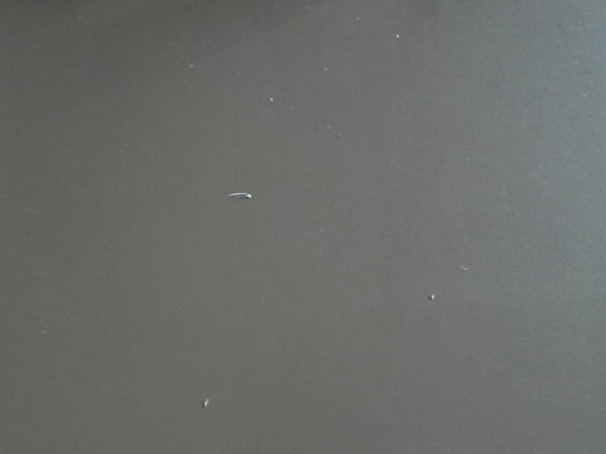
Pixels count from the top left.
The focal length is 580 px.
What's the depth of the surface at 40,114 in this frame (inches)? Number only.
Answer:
10.5
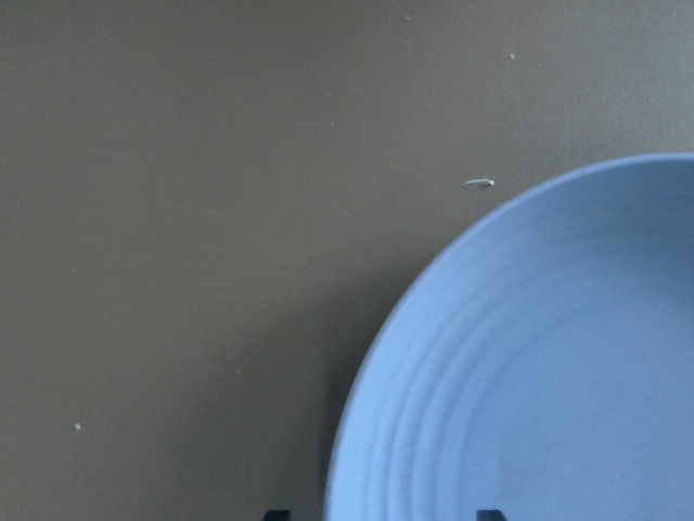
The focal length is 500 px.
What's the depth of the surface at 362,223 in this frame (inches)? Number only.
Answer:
7.0
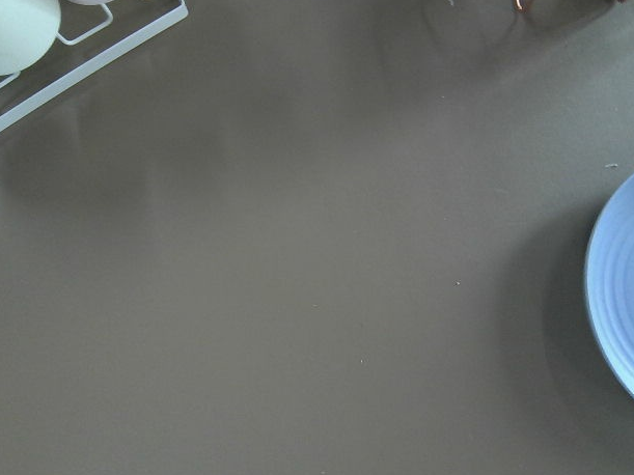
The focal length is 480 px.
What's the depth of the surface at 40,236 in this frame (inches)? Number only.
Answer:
14.9
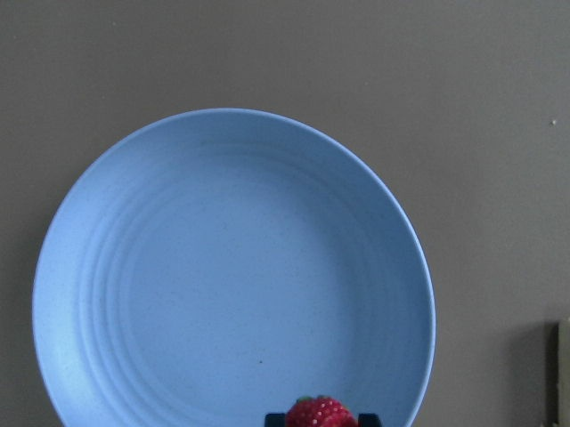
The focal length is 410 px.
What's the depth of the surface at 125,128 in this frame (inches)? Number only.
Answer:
11.0
